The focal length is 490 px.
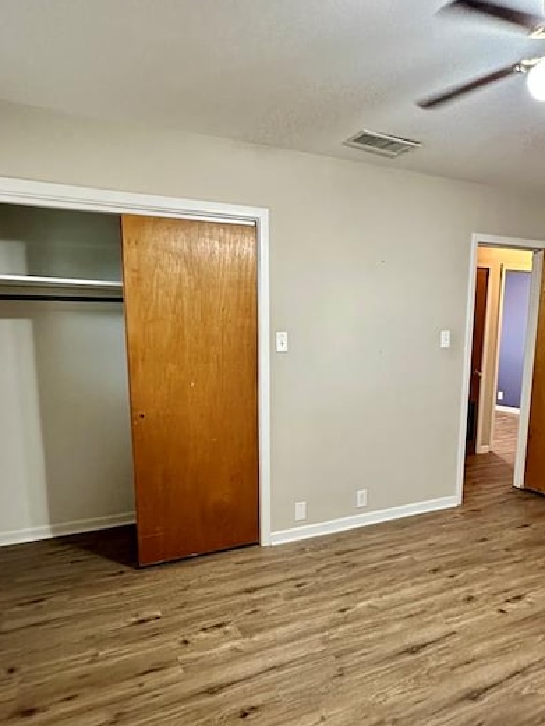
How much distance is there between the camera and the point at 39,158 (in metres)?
2.53

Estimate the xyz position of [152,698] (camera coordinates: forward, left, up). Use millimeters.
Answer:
(1806, 474, -1333)

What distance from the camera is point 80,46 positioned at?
1965 mm

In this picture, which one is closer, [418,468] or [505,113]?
[505,113]

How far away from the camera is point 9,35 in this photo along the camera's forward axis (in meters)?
1.89

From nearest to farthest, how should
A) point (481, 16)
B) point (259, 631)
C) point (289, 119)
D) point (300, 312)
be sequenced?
1. point (481, 16)
2. point (259, 631)
3. point (289, 119)
4. point (300, 312)

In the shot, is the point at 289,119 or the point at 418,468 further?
the point at 418,468

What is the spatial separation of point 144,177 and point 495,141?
6.43ft

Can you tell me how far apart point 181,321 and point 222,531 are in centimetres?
136

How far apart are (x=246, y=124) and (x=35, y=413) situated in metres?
2.27

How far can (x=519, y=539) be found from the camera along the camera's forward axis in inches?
126

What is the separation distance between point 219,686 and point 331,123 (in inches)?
107

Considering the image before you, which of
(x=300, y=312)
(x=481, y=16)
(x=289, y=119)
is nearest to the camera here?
(x=481, y=16)

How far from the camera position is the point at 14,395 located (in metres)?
3.28

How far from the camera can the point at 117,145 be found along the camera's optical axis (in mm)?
2678

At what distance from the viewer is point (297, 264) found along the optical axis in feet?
10.3

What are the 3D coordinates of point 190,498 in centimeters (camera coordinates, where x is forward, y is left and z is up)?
(298, 51, -86)

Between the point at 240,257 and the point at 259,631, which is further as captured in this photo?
the point at 240,257

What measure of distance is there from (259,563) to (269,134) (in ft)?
8.21

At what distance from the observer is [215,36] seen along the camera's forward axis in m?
1.90

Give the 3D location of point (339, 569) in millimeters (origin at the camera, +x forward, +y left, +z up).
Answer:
(2821, -403, -1254)

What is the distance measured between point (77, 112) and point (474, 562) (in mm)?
3323

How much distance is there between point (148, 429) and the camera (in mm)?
2858
